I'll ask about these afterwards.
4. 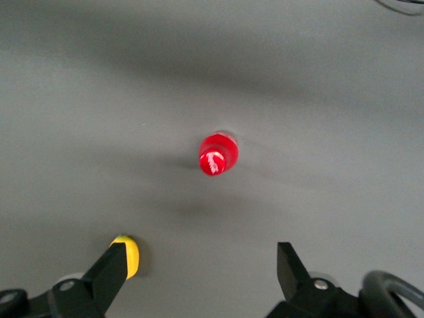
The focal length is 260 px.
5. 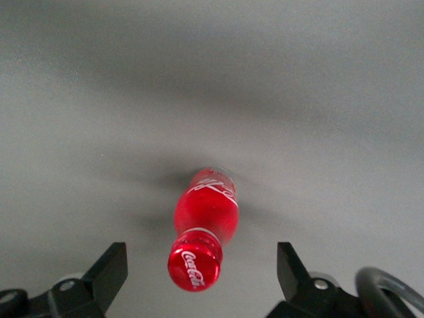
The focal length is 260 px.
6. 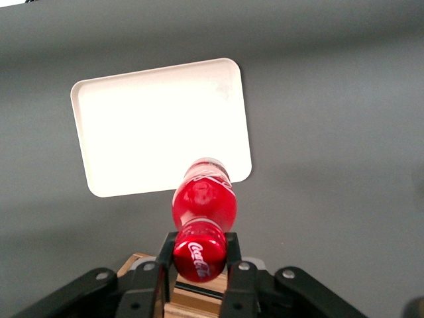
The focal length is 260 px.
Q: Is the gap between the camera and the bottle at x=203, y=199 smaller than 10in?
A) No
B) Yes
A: B)
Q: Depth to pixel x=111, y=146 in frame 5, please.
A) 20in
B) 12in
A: B)
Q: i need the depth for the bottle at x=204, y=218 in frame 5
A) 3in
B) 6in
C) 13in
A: B)
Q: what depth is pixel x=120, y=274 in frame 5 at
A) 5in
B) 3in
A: A)
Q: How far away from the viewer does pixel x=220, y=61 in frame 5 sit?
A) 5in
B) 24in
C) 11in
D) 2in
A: C)
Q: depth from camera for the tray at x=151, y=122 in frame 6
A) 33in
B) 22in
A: B)
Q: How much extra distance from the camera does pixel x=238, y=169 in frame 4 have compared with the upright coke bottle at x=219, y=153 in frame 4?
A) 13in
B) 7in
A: B)
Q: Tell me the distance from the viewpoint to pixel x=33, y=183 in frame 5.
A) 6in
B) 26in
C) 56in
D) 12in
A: D)
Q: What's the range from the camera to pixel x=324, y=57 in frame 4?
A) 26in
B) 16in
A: B)
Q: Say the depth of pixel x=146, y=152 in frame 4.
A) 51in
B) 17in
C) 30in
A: B)
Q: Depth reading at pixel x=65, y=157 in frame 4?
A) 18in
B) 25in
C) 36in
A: A)
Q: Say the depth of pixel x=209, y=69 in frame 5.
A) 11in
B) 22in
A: A)
